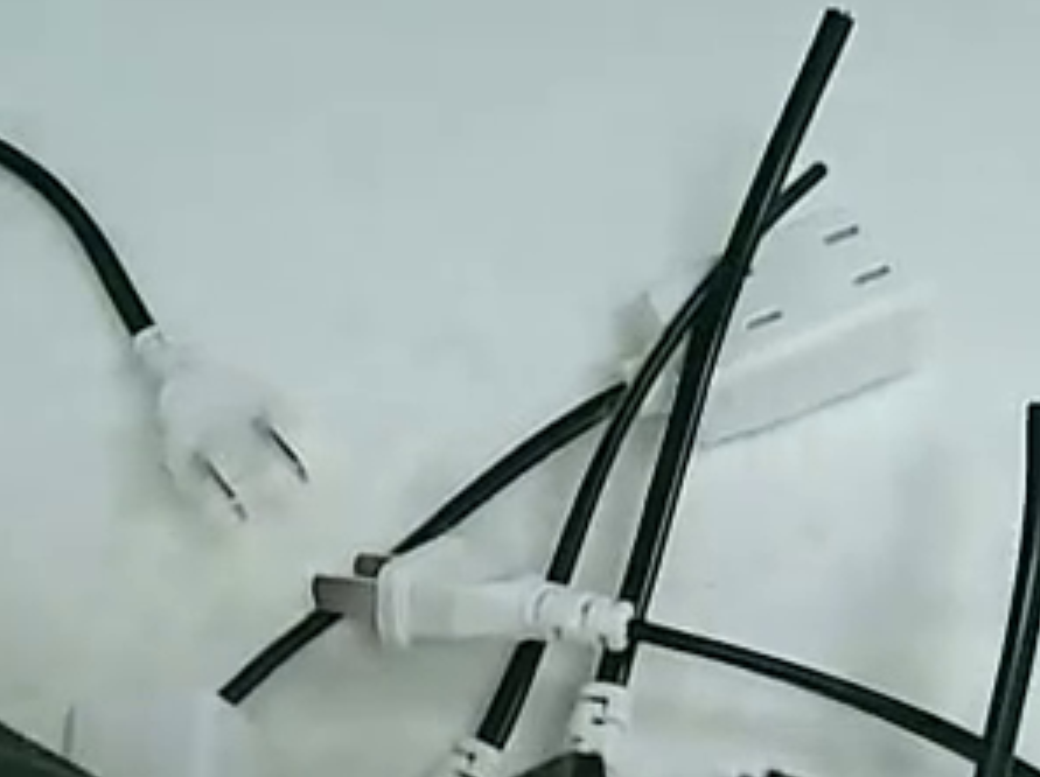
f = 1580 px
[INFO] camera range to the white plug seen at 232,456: 28.4 cm
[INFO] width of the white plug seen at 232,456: 1.9 cm
